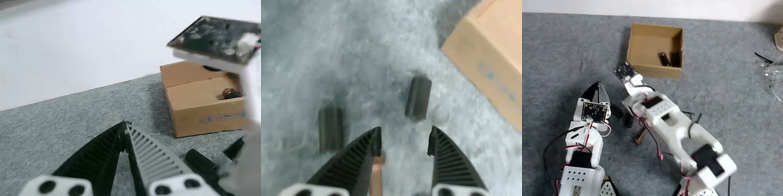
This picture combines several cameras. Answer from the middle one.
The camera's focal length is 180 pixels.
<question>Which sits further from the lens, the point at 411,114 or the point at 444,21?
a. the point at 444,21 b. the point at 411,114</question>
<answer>a</answer>
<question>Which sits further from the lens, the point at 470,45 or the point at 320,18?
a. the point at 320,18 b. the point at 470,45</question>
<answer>a</answer>
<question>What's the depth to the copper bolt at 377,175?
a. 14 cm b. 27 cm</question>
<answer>a</answer>
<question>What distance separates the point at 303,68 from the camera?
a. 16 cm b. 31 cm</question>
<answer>a</answer>
